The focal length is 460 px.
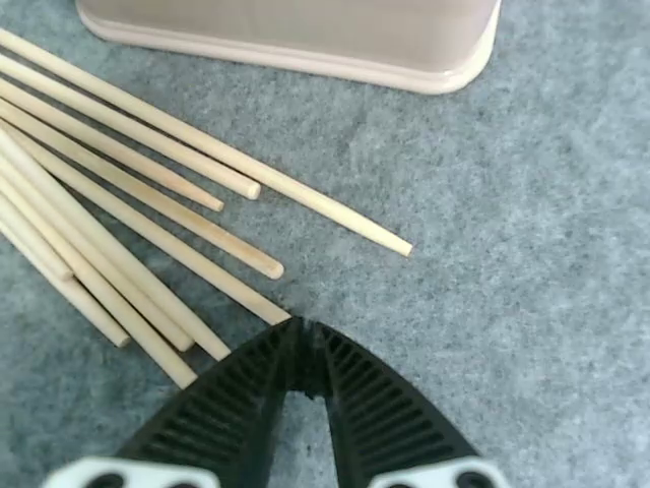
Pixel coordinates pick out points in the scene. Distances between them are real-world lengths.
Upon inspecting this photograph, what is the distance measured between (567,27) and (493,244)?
74 millimetres

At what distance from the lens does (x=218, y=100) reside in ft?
0.497

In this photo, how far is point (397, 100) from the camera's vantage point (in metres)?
0.147

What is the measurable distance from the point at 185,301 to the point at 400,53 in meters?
0.099

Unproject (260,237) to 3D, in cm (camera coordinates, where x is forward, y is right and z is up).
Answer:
(14.3, -2.4, 0.2)

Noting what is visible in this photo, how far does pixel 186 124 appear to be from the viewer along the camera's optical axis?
0.486 feet

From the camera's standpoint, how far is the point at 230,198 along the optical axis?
0.145m

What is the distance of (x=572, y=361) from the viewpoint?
13.0cm

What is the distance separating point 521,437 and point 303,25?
132 mm

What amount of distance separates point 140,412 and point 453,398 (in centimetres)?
9.2

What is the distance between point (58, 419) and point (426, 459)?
4.59 inches

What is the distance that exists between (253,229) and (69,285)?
0.059 meters

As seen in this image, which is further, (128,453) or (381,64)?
(381,64)

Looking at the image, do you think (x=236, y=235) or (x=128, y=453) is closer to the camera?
(x=128, y=453)

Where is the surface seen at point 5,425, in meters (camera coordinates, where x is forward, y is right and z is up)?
(0.139, -0.102, -0.055)

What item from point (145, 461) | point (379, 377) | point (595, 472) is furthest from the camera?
point (595, 472)

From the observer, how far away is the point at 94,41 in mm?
159

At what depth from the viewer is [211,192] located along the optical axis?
14.6cm

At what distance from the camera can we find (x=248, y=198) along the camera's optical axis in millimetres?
144

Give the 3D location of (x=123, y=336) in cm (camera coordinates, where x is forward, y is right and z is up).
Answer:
(13.9, -6.5, -2.8)

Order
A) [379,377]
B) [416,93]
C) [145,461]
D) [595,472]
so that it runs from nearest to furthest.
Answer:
[145,461], [379,377], [595,472], [416,93]

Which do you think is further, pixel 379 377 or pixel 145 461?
pixel 379 377

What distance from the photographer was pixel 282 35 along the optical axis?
0.458 ft
